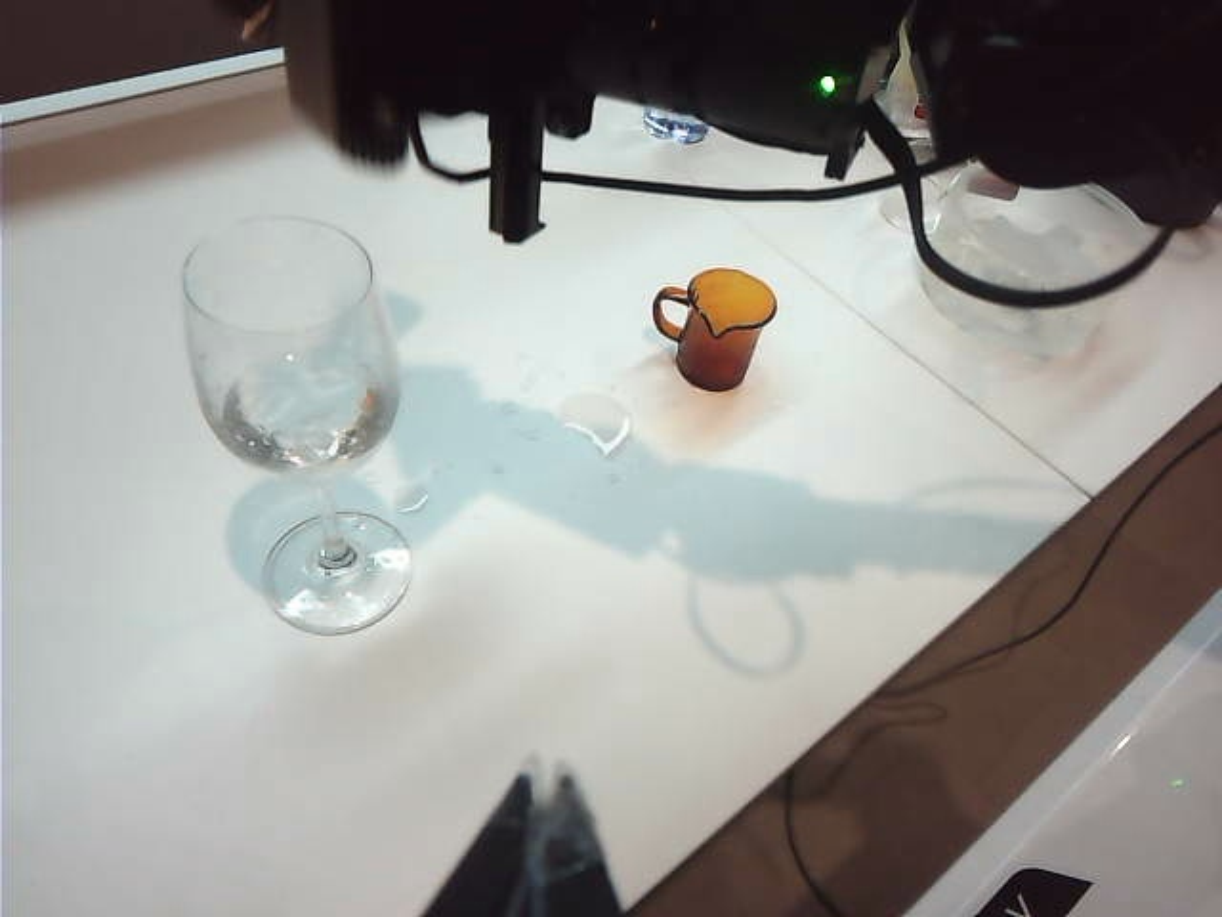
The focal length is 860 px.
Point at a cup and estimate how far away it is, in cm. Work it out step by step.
Position in the image: (732, 304)
Edge pixels: (682, 372), (732, 269)
Apparent size = sqrt((732 - 682)^2 + (372 - 269)^2) = 114 px
Real size: about 7.5 cm
Distance = focal length * real size / apparent size = 860 * 7.5 / 114 = 56.6 cm
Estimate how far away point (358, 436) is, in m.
0.35
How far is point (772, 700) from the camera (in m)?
0.45
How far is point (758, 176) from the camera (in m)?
0.76
